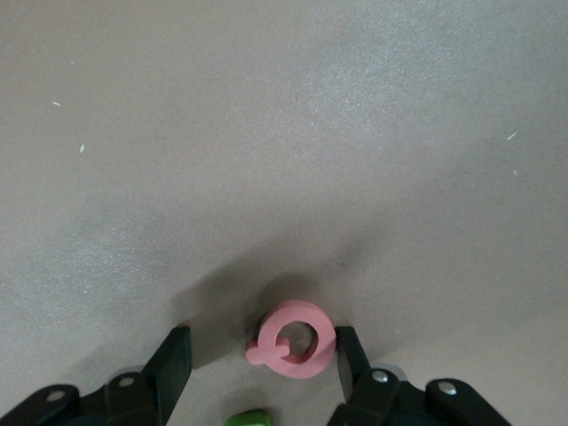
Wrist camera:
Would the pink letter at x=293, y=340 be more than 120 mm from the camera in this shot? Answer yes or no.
yes
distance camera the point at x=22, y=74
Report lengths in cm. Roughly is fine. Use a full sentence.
In camera coordinates, the point at x=22, y=74 has a depth of 14 cm.
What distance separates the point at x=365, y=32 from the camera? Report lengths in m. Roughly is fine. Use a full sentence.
From the viewpoint of this photo, the point at x=365, y=32 is 0.14 m away.
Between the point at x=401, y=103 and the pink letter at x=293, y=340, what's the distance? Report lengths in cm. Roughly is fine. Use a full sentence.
The straight-line distance between the point at x=401, y=103 and the pink letter at x=293, y=340 is 11 cm.
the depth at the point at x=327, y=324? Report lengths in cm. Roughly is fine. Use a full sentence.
The point at x=327, y=324 appears at a camera distance of 15 cm.
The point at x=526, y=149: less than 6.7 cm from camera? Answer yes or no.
no
